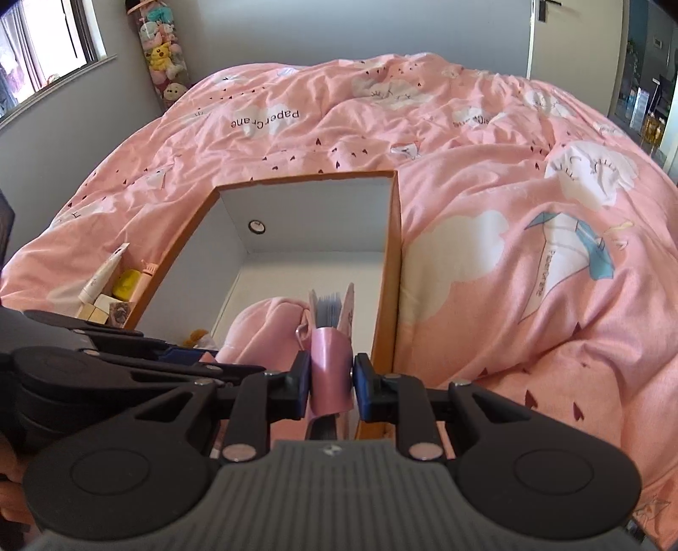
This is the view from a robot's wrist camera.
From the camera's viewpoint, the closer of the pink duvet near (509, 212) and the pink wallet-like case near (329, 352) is the pink wallet-like case.
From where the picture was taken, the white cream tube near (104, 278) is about 38.1 cm away.
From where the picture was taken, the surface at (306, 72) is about 75.0 cm away.
